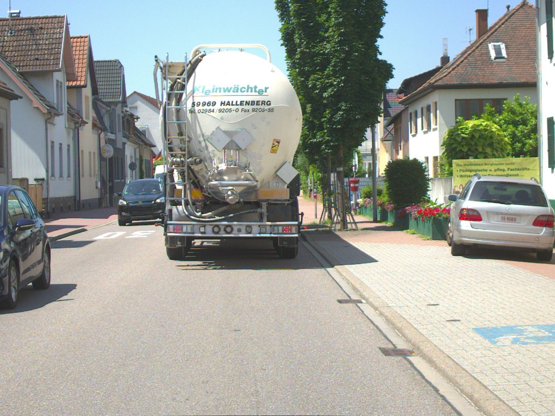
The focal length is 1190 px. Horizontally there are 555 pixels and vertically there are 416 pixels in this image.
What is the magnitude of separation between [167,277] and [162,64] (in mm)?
3602

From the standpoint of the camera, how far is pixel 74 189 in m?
55.2

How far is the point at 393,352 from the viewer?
10889 millimetres

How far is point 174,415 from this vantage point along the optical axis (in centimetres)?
779

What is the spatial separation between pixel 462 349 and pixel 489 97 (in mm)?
50367

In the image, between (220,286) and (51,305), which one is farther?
(220,286)

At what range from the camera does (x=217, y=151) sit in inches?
786

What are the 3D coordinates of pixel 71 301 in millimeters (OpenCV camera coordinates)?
(-2667, 1199, 15363)

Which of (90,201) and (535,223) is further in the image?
(90,201)

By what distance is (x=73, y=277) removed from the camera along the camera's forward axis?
63.0 ft

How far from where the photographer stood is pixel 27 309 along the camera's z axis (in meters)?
14.9

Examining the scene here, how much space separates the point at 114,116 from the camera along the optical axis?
73.3m

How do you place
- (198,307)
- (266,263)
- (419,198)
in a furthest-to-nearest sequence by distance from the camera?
(419,198) > (266,263) > (198,307)

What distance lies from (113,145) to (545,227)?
49.5 meters

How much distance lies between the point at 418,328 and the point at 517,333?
1.18 meters

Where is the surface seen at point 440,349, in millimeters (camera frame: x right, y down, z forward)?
(1461, 1270, 10720)

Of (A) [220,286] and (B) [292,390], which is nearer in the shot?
(B) [292,390]

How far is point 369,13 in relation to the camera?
30637mm

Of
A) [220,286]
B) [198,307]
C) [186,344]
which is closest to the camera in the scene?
[186,344]

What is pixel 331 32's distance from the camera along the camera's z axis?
31834 mm

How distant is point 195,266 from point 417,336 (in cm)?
970

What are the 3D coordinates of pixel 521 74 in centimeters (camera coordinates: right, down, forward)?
(1218, -661, 5954)

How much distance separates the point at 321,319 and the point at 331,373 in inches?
145
